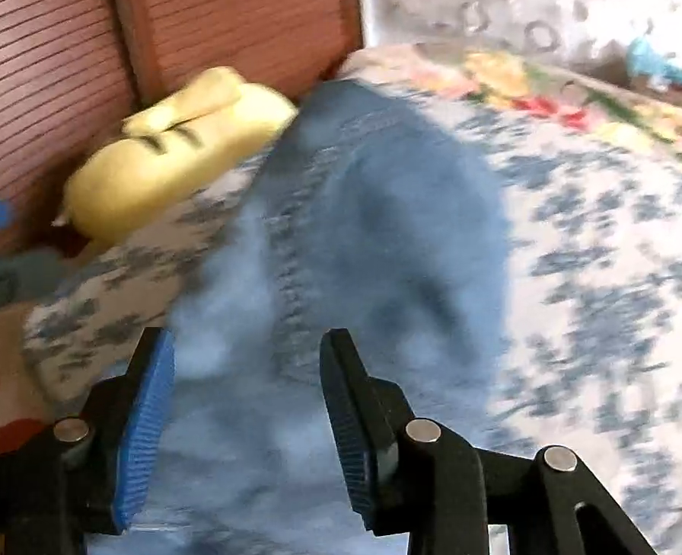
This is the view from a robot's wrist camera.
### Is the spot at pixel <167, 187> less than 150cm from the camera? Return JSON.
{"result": true}

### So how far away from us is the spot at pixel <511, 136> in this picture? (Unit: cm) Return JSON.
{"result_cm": 42}

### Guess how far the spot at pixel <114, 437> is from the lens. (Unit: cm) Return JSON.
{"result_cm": 8}

